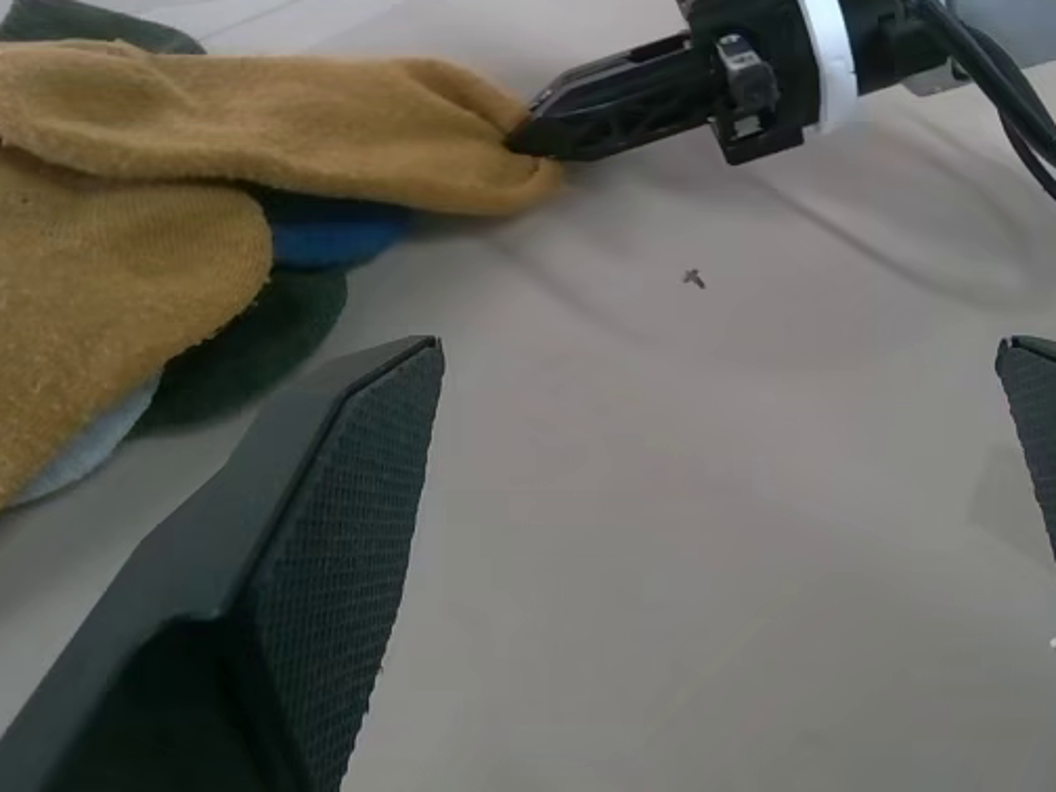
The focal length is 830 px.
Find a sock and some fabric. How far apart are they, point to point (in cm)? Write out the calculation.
Sock: pixel (95, 445), depth ≈ 18.6 cm
Fabric: pixel (281, 330), depth ≈ 21.4 cm
Difference across the image ≈ 4.0 cm
Depth difference = 21.4 − 18.6 = 2.8 cm
Total distance = √(difference across the image² + depth difference²) = √(4.0² + 2.8²) = 4.9 cm
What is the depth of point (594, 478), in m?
0.213
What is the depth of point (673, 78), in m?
0.265
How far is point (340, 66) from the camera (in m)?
0.264
